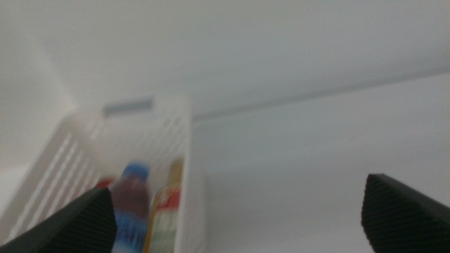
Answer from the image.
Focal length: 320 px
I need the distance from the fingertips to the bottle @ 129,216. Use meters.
0.258

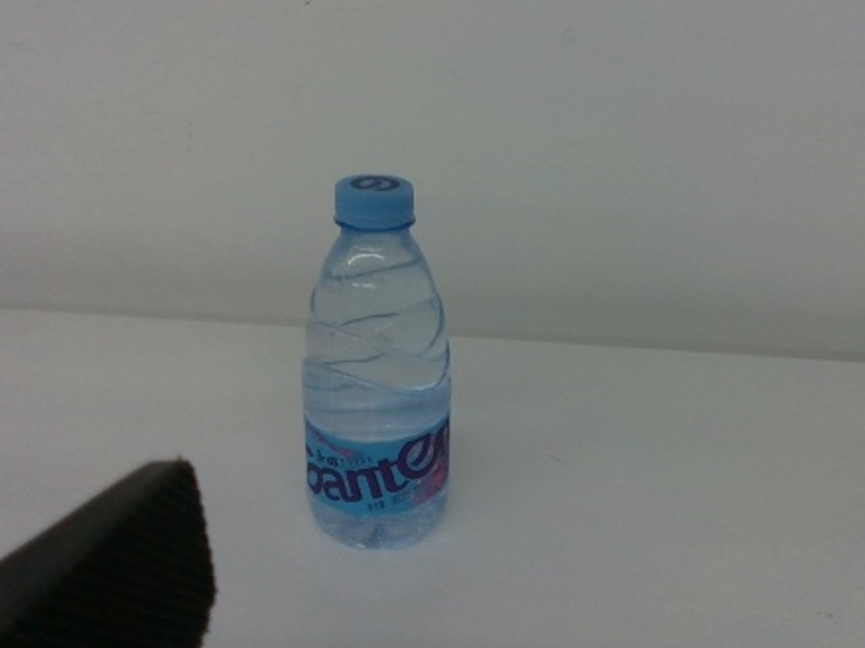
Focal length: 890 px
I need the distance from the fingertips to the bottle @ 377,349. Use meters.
0.253

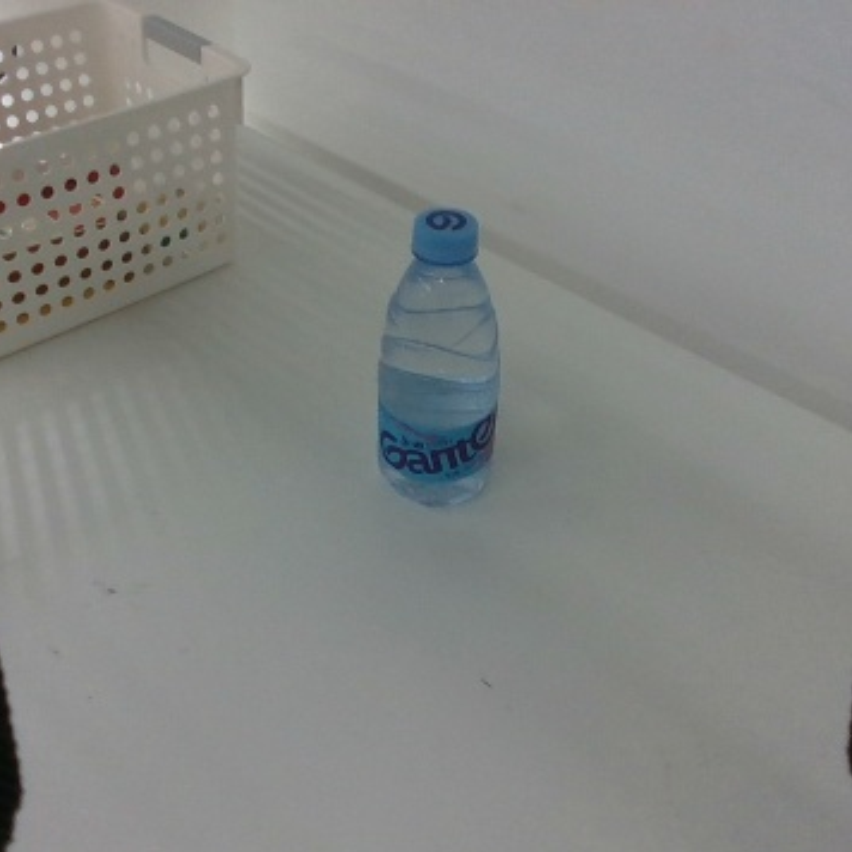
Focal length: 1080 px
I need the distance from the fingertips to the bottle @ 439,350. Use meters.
0.425

